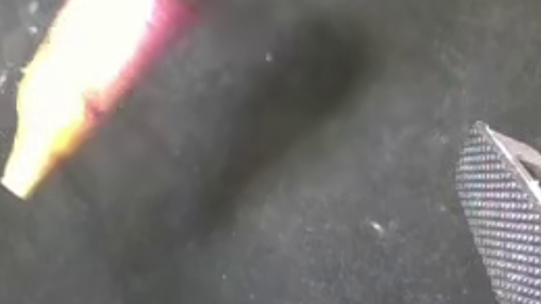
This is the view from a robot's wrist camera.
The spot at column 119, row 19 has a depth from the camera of 0.21 meters.
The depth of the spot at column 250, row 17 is 0.31 meters.
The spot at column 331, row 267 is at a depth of 0.26 meters.
